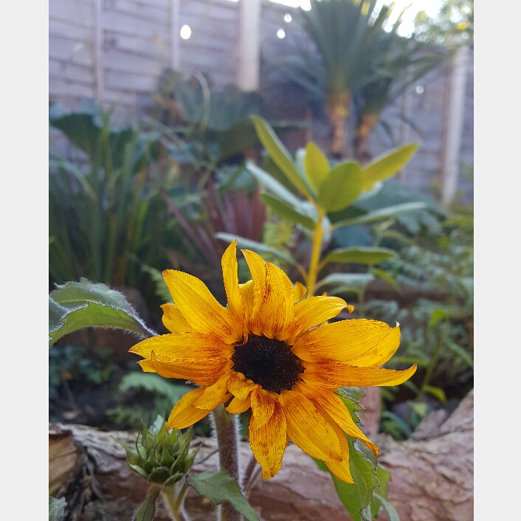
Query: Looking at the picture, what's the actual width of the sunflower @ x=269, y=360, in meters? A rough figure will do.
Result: 0.11 m.
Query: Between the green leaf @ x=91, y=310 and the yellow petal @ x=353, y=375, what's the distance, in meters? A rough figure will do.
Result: 0.13 m.
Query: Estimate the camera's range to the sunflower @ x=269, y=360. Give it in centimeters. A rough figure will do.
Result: 31 cm.
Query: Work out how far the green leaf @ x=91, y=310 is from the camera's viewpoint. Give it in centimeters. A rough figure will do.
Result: 34 cm.
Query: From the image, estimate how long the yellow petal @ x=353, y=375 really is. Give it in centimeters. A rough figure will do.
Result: 5 cm.
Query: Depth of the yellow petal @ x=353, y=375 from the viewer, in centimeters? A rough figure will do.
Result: 31 cm.
